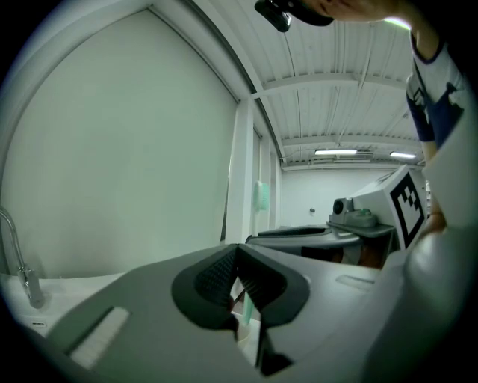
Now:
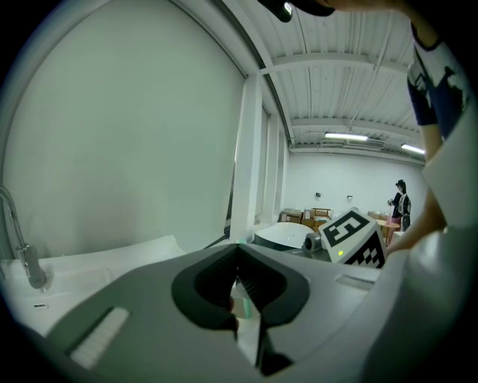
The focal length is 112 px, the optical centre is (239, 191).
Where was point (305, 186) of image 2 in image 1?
[299, 203]
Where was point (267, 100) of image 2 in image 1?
[259, 123]
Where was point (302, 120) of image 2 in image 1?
[293, 140]
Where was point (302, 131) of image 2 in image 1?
[293, 150]
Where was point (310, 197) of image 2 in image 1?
[304, 213]
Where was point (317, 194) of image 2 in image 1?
[312, 210]
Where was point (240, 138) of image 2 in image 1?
[233, 162]
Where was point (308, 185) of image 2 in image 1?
[301, 201]
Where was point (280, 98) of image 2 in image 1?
[271, 120]
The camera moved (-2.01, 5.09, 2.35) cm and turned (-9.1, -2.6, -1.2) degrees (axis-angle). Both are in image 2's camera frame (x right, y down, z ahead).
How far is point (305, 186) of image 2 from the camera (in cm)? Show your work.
In image 1: (299, 203)
Lens distortion: too large to triangulate
Estimated depth ≈ 366.9 cm
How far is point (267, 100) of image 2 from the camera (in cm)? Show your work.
In image 1: (259, 123)
Lens distortion: too large to triangulate
Estimated depth ≈ 164.9 cm
